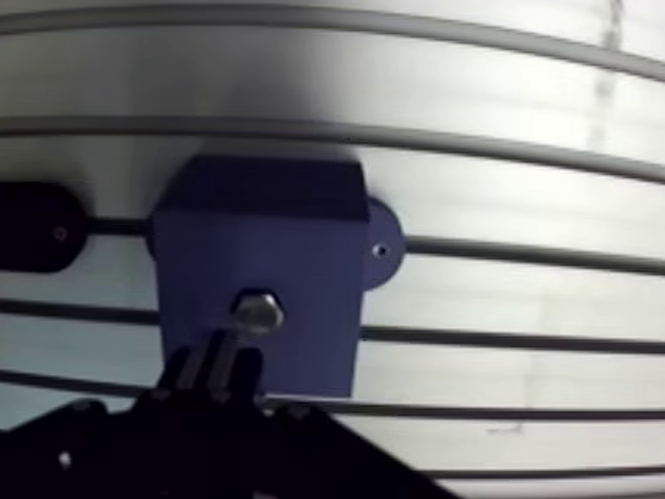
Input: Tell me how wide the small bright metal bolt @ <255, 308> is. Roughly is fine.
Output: 18 mm
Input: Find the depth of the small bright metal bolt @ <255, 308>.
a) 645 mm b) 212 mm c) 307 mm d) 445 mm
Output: b
